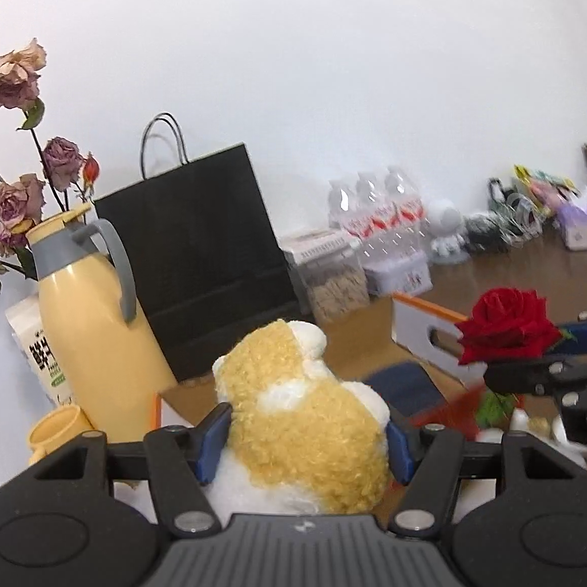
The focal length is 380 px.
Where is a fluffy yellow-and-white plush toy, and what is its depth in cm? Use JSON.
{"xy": [306, 444], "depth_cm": 11.0}
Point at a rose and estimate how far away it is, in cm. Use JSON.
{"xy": [508, 324], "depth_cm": 16.9}
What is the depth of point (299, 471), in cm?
10.6
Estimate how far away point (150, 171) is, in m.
0.583
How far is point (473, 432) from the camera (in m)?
0.281
